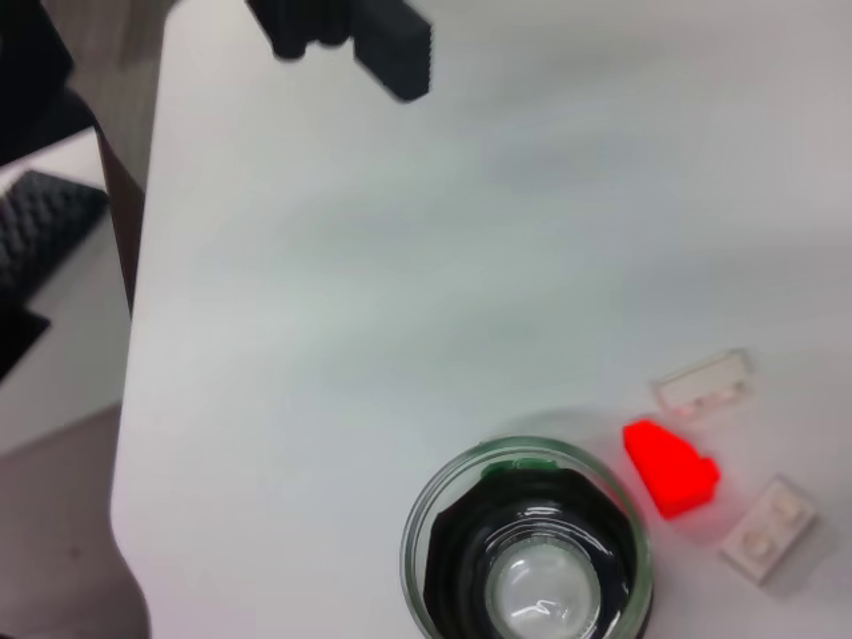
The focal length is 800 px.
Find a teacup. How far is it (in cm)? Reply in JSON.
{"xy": [526, 553], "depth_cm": 29.1}
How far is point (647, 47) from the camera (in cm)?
42.3
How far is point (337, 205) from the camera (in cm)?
41.8
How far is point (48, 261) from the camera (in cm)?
75.2
